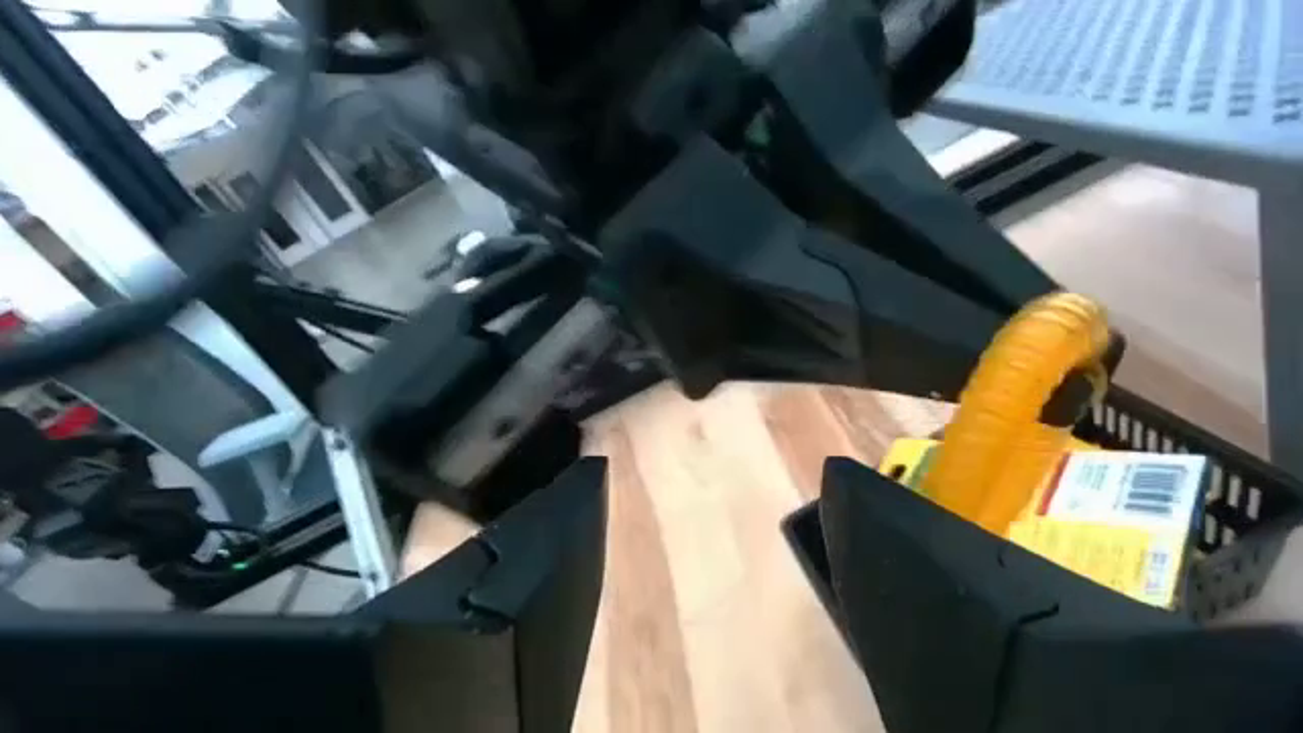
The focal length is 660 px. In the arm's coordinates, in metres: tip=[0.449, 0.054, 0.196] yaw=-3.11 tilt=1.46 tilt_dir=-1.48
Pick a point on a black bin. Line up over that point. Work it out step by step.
Black bin: pixel (1222, 554)
Where the gripper would land: below the picture
Offset right in the picture: about 0.115 m
Offset up in the picture: about 0.075 m
Picture right, in the arm's axes = (cos(yaw), sin(yaw)) = (cos(-3.11), sin(-3.11)) = (-1.000, -0.032)
Picture up, in the arm's axes = (-sin(yaw), cos(yaw)) = (0.032, -1.000)
Move = offset right * picture right + offset up * picture up = 0.115 * (-1.000, -0.032) + 0.075 * (0.032, -1.000) = (-0.113, -0.079) m
Target = tip + move = (0.449, 0.054) + (-0.113, -0.079) = (0.336, -0.025) m
Distance to move = sqrt((-0.113)^2 + (-0.079)^2) = 0.138 m
Lined up before the move (within 0.02 m)? 0.138 >= 0.02, so no
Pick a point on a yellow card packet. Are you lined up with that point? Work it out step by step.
Yellow card packet: pixel (1100, 512)
Where the gripper would land: below the picture
Offset right in the picture: about 0.089 m
Offset up in the picture: about 0.091 m
Picture right, in the arm's axes = (cos(yaw), sin(yaw)) = (cos(-3.11), sin(-3.11)) = (-1.000, -0.032)
Picture up, in the arm's axes = (-sin(yaw), cos(yaw)) = (0.032, -1.000)
Move = offset right * picture right + offset up * picture up = 0.089 * (-1.000, -0.032) + 0.091 * (0.032, -1.000) = (-0.086, -0.094) m
Target = tip + move = (0.449, 0.054) + (-0.086, -0.094) = (0.363, -0.040) m
Distance to move = sqrt((-0.086)^2 + (-0.094)^2) = 0.127 m
Lined up (within 0.02 m)? 0.127 >= 0.02, so no
